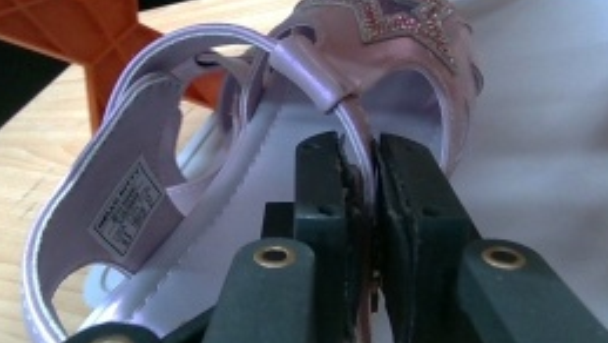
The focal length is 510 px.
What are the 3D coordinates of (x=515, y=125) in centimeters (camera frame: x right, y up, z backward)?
(9.0, 2.0, -21.3)

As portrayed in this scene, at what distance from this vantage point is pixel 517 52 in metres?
0.246

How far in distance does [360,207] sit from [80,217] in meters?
0.083

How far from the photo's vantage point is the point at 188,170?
0.930 ft

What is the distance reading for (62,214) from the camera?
12.9cm

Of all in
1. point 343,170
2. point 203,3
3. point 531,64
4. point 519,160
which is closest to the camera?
point 343,170

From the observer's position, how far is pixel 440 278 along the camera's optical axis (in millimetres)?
77

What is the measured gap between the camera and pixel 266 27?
42.0cm

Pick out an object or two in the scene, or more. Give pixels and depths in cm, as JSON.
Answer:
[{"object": "crossed brace", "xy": [99, 1], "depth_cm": 24.6}, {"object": "pale pink sandal", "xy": [285, 130], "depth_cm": 16.5}]

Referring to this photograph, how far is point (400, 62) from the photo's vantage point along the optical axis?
137 millimetres

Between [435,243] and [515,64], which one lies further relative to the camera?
[515,64]

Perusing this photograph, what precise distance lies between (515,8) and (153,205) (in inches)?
8.68

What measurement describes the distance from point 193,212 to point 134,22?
0.142m

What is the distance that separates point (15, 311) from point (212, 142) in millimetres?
136

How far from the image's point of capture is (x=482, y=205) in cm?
19.1

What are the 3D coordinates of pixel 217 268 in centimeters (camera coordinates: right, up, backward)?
(-2.7, -3.0, -16.0)

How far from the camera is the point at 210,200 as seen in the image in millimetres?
166

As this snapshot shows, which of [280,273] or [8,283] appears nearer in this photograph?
[280,273]
